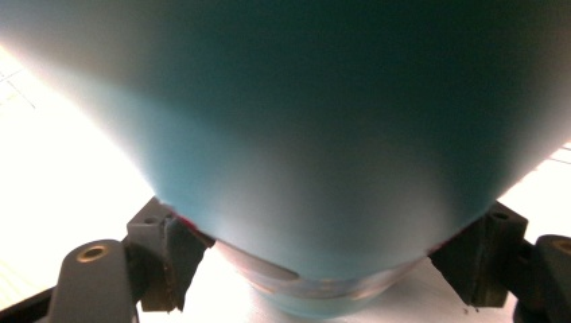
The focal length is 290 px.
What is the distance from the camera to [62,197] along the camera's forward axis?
0.590 ft

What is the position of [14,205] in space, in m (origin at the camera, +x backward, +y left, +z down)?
(-0.178, 0.165, 0.027)

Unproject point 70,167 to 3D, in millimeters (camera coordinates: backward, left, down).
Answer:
(-195, 144, 4)

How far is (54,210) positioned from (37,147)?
0.065m

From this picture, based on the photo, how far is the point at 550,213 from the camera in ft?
0.509

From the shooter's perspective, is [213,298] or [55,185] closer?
[213,298]

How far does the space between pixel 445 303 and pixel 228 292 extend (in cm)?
10.0

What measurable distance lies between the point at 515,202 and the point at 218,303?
0.165m

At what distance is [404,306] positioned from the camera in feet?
0.434

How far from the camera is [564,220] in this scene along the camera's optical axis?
0.501 ft

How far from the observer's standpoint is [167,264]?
0.230 feet

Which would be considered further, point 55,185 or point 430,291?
point 55,185

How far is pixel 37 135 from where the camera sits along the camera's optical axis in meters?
0.216

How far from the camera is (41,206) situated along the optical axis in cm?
17.6

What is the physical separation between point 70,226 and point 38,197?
0.122 feet

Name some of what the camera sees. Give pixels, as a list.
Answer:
- teal round container (323, 135)

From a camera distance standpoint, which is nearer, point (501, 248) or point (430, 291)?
point (501, 248)

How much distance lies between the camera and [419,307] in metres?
0.131
